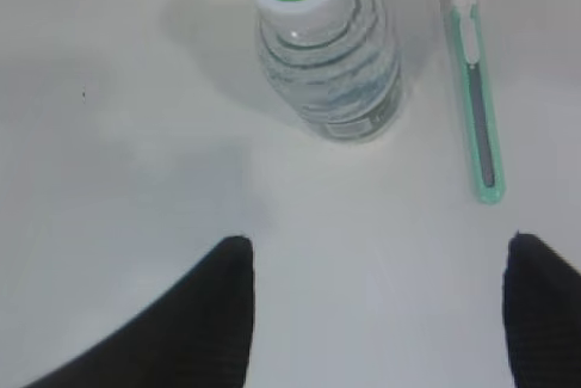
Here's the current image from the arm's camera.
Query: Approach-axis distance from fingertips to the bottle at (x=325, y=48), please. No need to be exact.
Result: 10 cm.
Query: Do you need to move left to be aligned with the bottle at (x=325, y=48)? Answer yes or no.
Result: Yes.
